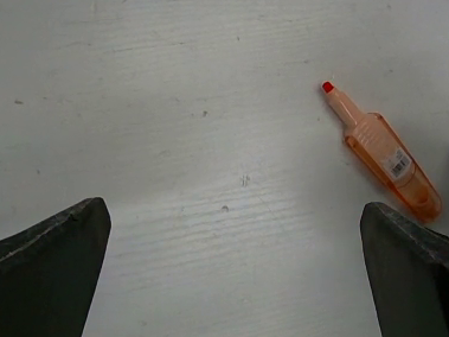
Is the width of the marker above 60 mm? Write 1 for yes and 0 for no.
0

Find the depth of the marker. [millimetres]
280

